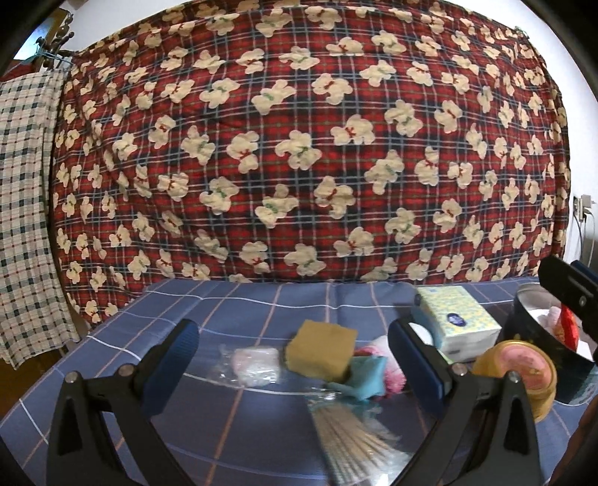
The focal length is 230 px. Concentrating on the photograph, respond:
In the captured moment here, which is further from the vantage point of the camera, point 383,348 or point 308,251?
point 308,251

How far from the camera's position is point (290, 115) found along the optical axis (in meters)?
0.345

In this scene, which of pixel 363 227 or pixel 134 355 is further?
pixel 363 227

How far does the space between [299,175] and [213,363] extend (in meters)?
0.319

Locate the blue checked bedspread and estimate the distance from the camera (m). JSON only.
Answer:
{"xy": [239, 303], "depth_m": 0.381}

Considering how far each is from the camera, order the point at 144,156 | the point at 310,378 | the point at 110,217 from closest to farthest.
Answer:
1. the point at 310,378
2. the point at 144,156
3. the point at 110,217

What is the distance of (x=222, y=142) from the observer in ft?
1.211

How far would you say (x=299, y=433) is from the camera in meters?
0.156

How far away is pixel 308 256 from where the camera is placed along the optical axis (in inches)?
17.15

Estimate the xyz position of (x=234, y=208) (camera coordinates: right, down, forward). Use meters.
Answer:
(-0.107, -0.087, 0.406)

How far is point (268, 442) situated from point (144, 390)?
0.482ft

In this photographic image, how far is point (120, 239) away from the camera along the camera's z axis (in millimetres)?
487

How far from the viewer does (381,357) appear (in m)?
0.182

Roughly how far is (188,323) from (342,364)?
15.8cm

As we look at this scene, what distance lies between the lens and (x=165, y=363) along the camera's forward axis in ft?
0.242

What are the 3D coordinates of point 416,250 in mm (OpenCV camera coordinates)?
(255, -11, 421)

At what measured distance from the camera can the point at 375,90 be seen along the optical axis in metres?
0.318

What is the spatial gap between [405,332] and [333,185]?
1.084 ft
